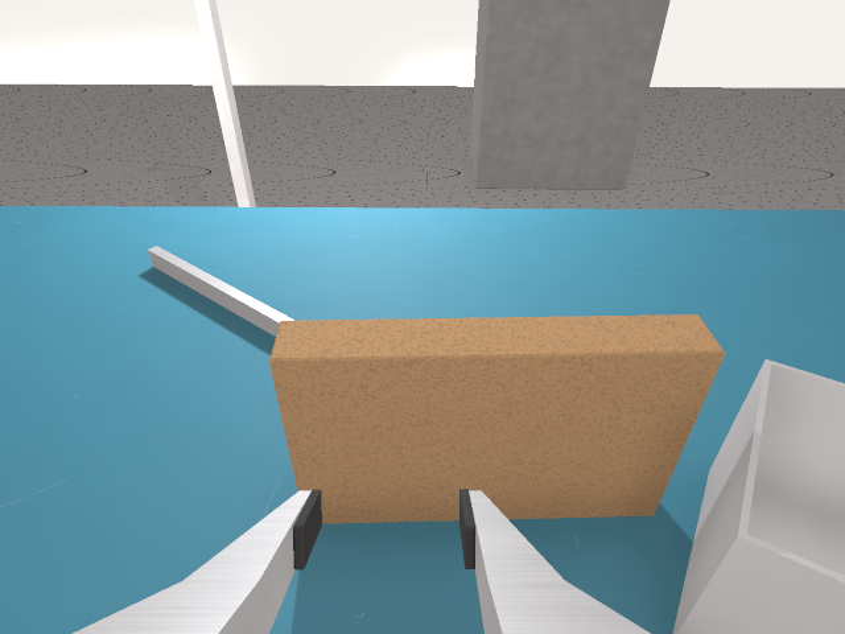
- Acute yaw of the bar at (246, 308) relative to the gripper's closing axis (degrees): 37
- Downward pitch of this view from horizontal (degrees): 37
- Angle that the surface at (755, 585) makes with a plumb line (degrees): 0
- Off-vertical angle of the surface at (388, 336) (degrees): 90
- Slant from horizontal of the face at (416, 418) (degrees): 90
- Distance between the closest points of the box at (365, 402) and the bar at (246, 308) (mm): 123
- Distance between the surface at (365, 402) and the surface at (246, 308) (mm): 218
